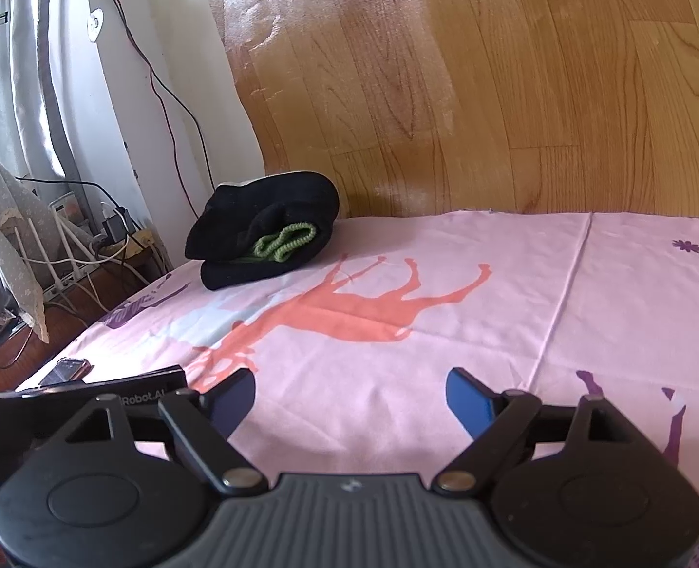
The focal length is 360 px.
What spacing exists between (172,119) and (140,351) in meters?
0.545

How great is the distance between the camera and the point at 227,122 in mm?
607

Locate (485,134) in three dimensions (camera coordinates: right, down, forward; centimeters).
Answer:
(16.3, -17.8, 38.6)

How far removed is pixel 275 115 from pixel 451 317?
1.533 ft

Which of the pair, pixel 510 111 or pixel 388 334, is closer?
pixel 388 334

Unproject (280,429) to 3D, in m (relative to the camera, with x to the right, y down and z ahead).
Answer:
(-0.038, 0.079, 0.184)

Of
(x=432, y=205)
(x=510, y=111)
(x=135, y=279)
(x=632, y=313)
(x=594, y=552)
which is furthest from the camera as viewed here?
(x=135, y=279)

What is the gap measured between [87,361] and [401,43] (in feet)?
1.729

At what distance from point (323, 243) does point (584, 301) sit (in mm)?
259

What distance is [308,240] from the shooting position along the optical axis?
0.377m

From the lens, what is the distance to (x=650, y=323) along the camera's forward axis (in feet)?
0.539

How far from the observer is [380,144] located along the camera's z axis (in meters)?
0.475

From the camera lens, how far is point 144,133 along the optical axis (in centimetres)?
60.0

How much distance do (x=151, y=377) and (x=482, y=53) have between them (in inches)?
17.13

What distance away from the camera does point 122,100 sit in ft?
1.797

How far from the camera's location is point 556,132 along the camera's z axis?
1.096 ft

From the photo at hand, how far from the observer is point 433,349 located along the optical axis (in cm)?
21.0

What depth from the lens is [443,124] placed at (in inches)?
16.18

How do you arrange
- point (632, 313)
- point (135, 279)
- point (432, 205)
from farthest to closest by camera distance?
point (135, 279) > point (432, 205) > point (632, 313)

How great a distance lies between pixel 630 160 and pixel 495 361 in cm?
30.9

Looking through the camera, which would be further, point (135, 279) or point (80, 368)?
point (135, 279)

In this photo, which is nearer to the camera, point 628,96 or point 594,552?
point 594,552

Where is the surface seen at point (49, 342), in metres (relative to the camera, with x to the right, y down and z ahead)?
(-0.548, 0.104, 0.491)
